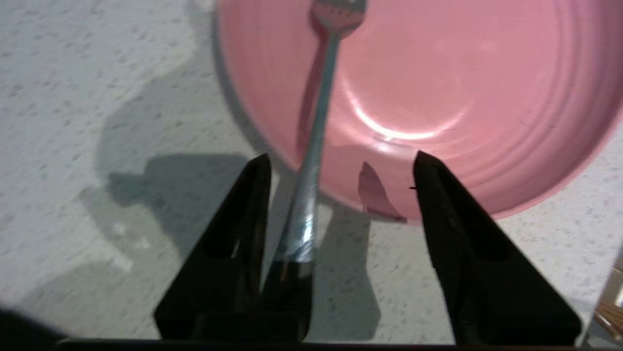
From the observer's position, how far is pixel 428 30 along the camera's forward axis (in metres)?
0.149

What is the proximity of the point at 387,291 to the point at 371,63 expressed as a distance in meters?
0.111

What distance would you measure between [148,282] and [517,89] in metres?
0.199

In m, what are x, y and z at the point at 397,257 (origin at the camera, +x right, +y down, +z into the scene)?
(0.044, 0.038, 0.156)

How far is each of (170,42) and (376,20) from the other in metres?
0.099

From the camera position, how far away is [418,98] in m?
0.152

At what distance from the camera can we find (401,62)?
0.493 ft

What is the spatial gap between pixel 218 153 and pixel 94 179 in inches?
2.23

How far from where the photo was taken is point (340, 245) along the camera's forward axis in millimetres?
154

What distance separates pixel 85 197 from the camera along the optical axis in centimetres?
14.1

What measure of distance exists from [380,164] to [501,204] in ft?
0.180

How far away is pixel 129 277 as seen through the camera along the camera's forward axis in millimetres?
142

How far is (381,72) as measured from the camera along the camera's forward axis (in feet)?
0.492

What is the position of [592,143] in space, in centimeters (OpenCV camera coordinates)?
(12.3, -1.6, 13.4)

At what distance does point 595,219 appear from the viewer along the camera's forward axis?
0.167 meters

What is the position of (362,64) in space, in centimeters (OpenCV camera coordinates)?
(2.5, -5.5, 14.9)

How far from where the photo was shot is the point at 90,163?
0.467ft

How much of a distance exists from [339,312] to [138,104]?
13.8 centimetres
